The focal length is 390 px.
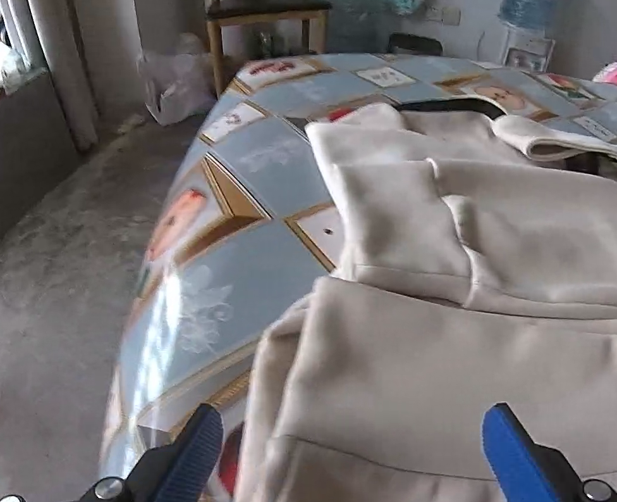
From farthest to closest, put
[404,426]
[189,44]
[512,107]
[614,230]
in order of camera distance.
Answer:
[189,44]
[512,107]
[614,230]
[404,426]

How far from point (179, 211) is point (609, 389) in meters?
0.316

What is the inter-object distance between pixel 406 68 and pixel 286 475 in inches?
19.84

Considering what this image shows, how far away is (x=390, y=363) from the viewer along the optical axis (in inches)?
6.50

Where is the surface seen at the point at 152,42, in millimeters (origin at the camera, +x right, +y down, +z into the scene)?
(-635, -852, 1314)

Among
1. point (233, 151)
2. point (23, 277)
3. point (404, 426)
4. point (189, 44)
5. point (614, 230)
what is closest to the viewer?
point (404, 426)

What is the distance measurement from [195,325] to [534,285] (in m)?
0.194

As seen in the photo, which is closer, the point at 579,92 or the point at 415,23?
the point at 579,92

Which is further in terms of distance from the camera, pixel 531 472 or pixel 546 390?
pixel 546 390

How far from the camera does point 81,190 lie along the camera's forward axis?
3.674 feet

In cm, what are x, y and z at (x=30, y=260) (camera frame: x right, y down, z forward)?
(-81.9, -0.8, 93.0)

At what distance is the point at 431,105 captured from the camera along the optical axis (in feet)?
1.130

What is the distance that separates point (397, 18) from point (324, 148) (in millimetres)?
1714

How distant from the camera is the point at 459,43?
1642mm

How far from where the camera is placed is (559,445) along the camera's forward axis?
0.444ft

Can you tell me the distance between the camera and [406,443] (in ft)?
0.449

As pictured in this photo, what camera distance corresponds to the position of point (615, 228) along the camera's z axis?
24.1 cm

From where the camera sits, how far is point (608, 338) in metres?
0.166

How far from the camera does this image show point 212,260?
238mm

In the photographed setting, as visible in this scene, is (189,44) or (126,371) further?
(189,44)

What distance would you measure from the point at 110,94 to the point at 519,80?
1544 mm

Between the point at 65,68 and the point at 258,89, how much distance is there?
1.137 metres

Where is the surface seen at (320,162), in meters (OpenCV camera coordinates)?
(0.008, -0.068, 0.291)
